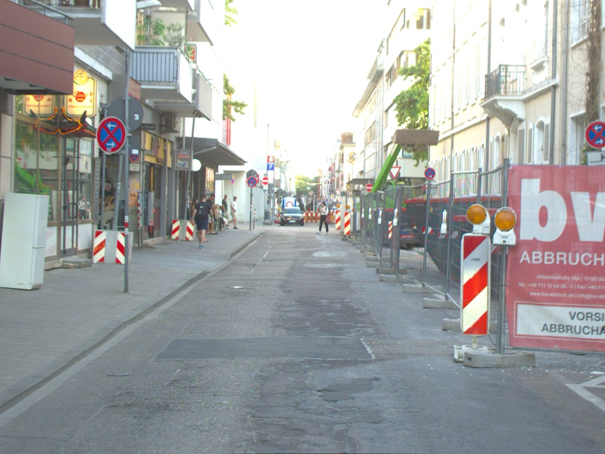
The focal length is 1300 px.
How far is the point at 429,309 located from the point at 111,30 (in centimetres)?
783

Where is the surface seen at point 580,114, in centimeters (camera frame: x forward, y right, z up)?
(3402, 731, 294)

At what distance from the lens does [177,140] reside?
45755 millimetres

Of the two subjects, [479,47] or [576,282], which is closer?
[576,282]

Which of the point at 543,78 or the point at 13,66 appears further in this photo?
the point at 543,78

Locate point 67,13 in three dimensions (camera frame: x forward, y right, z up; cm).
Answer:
(1958, -354, 320)

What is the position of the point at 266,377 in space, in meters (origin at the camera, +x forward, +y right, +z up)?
(12.04, -0.34, -1.38)

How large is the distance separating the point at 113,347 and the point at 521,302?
470 centimetres

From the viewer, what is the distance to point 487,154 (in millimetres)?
51049

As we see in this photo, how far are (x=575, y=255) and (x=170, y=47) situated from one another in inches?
955

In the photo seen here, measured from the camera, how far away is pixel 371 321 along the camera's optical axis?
17.7m

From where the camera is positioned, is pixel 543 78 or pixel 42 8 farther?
pixel 543 78

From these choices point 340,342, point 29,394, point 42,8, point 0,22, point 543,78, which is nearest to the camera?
point 29,394

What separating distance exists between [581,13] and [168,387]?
25135 millimetres

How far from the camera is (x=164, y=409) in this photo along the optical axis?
9.99 m

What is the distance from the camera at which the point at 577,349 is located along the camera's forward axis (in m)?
12.3

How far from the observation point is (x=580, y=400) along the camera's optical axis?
10889 mm

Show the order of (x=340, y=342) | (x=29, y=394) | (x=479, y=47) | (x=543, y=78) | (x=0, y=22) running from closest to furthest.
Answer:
(x=29, y=394) < (x=340, y=342) < (x=0, y=22) < (x=543, y=78) < (x=479, y=47)

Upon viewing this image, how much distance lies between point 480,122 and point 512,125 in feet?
31.7

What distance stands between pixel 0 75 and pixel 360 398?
861 centimetres

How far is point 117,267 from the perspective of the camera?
92.2ft

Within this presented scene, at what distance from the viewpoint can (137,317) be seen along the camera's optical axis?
17.6 meters

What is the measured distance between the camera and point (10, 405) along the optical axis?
1011cm
